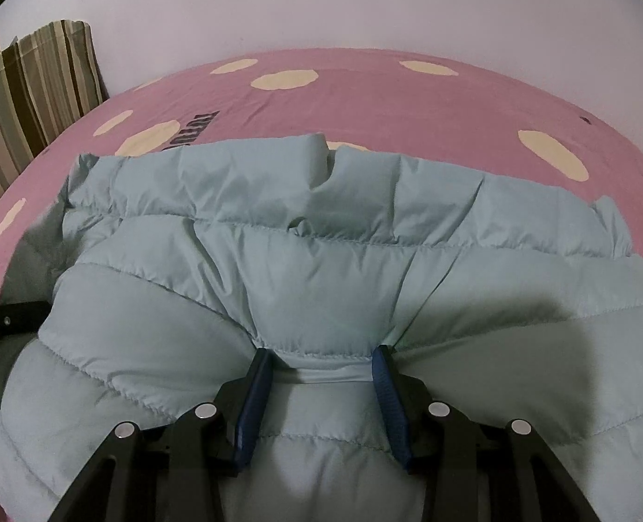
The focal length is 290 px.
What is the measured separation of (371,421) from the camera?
8.4 centimetres

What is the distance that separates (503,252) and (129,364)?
17.6 centimetres

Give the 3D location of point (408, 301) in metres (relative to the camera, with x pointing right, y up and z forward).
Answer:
(0.035, -0.016, 0.111)

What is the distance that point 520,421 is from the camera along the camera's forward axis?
0.190 ft

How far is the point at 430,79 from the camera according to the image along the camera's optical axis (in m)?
0.353

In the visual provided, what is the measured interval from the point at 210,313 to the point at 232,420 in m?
0.058

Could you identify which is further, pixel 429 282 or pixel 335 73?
pixel 335 73

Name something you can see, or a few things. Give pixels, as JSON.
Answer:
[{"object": "striped cushion", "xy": [16, 105]}, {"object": "pale wall", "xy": [319, 11]}]

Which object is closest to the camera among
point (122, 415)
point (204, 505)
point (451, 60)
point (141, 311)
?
point (204, 505)

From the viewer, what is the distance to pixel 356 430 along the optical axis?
8.1 cm

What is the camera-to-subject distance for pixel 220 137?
0.264 m

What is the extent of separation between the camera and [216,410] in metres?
0.069

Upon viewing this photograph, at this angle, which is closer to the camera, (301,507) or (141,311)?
(301,507)

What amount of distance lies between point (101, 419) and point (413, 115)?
34.3cm

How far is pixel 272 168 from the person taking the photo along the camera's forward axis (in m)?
0.131

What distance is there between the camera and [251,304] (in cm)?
11.8

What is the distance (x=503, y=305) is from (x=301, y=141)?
0.391 ft

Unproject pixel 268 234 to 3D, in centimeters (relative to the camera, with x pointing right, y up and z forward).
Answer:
(-2.4, 1.3, 13.1)
